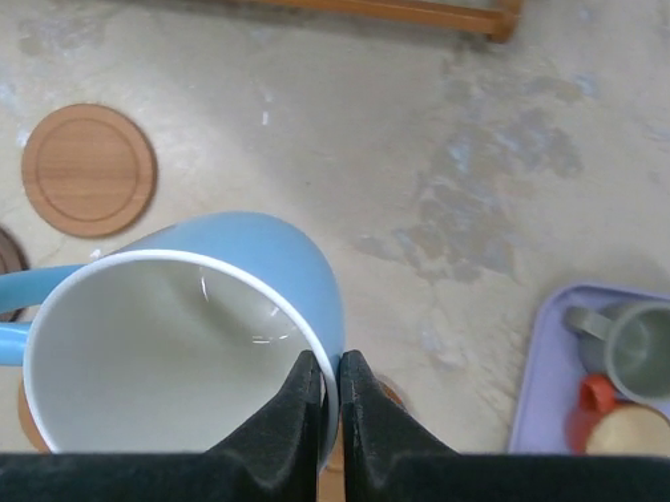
In the real world, how wide is the tan coaster at 89,164? Answer in cm.
Answer:
Around 9.0 cm.
How long would a straight line from the orange cup at 606,424 to the tan coaster at 89,164 be? Answer in cm.
Answer:
Around 38.3 cm.
Guess how far the orange cup is from the lens. Answer in cm.
Answer:
Around 33.1 cm.
